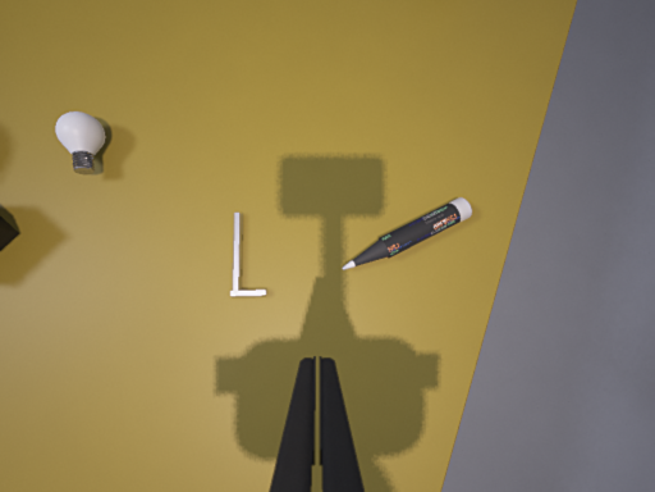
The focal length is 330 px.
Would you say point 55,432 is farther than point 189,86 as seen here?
No

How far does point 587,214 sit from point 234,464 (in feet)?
5.182

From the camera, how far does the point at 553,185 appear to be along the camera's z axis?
1339 millimetres

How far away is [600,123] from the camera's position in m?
1.403

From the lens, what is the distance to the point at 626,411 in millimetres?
1203

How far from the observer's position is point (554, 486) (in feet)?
3.750

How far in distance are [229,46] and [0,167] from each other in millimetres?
213

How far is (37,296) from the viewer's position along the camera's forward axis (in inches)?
9.95

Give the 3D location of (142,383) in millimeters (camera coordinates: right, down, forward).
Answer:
(-138, 103, 247)

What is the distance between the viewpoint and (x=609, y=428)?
3.900 ft

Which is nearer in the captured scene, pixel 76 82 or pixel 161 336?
pixel 161 336

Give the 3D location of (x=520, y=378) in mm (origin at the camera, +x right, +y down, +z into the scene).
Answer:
(697, 479, 1198)

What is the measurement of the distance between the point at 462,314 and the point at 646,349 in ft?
4.928

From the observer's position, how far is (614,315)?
4.141 ft

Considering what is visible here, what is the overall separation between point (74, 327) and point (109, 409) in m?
0.067

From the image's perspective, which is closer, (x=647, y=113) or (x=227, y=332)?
(x=227, y=332)

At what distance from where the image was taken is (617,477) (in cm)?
116.2

